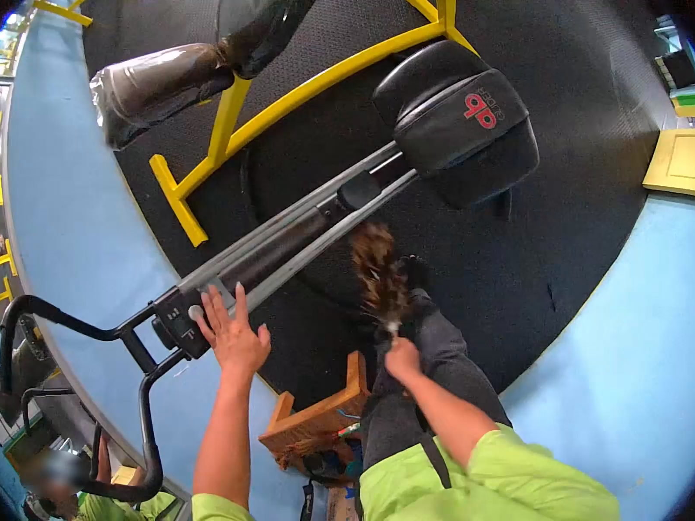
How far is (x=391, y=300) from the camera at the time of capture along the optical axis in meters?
0.63

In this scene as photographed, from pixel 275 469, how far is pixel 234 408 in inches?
30.65

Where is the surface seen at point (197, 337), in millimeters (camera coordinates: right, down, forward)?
(-267, 138, 413)

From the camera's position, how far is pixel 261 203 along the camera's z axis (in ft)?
6.64

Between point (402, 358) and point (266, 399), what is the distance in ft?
2.54

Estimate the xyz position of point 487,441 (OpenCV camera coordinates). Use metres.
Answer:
(0.185, 0.235, 0.255)

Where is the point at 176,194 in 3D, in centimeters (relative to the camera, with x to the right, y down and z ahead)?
(-65.5, -25.8, 85.8)

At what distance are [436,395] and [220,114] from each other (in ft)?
2.84

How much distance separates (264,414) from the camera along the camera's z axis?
0.92 meters

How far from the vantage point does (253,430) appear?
0.83 metres

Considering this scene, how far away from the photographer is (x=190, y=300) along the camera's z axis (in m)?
0.42

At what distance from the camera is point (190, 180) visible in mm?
856

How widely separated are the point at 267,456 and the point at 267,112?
124.7 cm

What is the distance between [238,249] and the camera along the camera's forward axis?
556mm

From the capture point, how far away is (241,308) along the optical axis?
1.389 ft

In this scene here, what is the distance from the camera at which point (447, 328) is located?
0.72m
